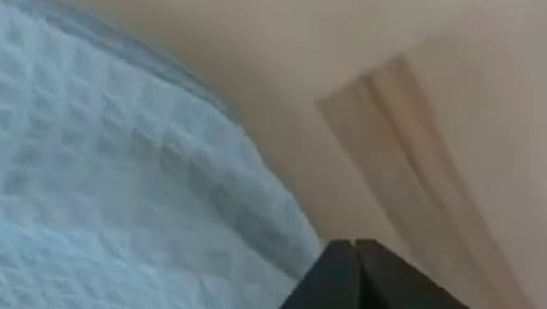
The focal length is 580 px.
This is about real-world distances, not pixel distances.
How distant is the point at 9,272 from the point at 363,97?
97mm

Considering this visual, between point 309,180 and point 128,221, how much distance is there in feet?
0.14

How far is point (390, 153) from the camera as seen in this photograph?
0.443ft

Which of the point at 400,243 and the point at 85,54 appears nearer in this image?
the point at 85,54

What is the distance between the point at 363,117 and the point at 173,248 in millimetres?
53

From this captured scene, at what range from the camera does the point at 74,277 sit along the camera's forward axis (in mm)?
144

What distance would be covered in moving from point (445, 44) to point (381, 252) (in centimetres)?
5.2

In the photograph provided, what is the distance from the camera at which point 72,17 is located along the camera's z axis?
128mm

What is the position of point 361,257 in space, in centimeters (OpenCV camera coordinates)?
(1.5, 1.7, 9.5)

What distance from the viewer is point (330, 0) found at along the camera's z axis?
125 millimetres

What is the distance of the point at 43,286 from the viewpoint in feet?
0.48

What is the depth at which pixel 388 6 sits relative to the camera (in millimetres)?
124

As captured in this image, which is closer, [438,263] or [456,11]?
[456,11]

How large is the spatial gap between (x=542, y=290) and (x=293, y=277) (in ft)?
0.20

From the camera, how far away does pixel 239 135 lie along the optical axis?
131 mm

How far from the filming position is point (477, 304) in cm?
14.5

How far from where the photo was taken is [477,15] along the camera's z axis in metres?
0.12

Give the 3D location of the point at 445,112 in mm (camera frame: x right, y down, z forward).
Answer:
(39, -9, 130)

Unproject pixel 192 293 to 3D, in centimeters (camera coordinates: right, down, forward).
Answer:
(-1.9, 3.3, 13.7)

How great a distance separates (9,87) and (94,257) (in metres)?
0.04
